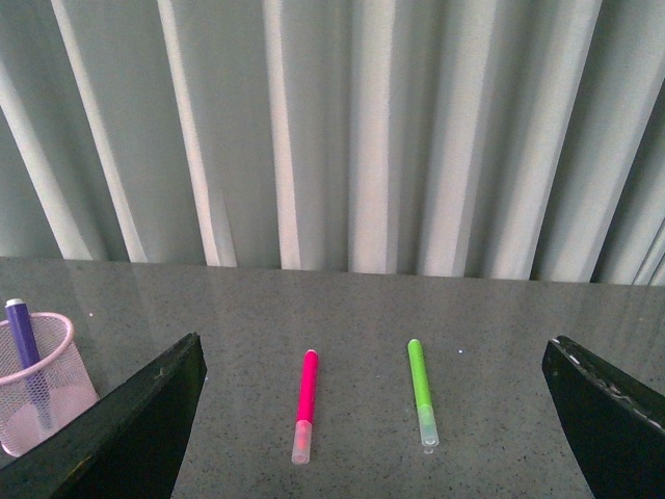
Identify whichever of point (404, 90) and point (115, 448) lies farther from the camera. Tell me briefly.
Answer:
Farther: point (404, 90)
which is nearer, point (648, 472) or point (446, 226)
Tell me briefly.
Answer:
Should be point (648, 472).
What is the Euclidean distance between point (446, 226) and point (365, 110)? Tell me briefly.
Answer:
0.198 m
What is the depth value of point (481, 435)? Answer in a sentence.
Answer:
The depth is 0.384 m.
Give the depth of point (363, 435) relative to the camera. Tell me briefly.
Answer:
Approximately 0.385 m.
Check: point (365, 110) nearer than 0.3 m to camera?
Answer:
No.
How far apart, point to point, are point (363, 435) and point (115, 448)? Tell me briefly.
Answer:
About 0.351 m.
